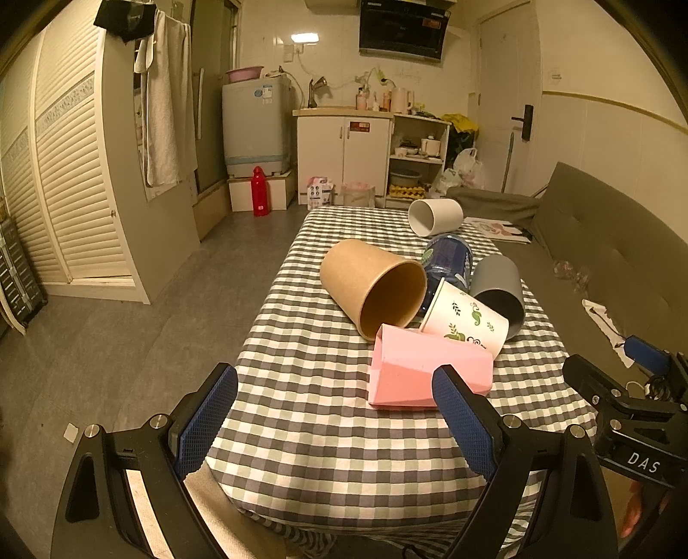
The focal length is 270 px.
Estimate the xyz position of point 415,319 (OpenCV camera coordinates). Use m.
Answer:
(0.092, 0.029, 0.289)

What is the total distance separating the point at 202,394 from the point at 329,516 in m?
0.132

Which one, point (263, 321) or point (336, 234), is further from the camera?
point (336, 234)

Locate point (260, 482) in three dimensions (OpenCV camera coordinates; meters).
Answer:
(-0.053, 0.134, 0.149)

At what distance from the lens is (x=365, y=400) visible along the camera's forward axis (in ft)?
0.690

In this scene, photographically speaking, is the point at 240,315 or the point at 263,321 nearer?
the point at 263,321

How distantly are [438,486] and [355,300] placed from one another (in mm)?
171

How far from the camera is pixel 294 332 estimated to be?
0.274m

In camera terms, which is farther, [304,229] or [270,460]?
[304,229]

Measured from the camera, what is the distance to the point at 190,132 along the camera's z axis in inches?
45.09

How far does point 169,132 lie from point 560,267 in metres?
1.816

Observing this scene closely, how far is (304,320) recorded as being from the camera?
11.43 inches

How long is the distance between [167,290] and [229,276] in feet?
1.132

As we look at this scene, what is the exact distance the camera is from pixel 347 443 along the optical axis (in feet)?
0.586

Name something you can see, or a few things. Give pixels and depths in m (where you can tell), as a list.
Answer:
- grey cup (499, 288): 0.234 m
- washing machine (254, 129): 1.611 m
- pink angular cup (426, 374): 0.173 m
- brown paper cup (372, 286)
- white leaf-print cup (467, 320): 0.215 m
- checkered table (310, 430): 0.187 m

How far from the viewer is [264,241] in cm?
155.9

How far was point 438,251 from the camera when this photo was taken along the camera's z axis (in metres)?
0.297

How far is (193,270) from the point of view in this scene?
1.293 meters
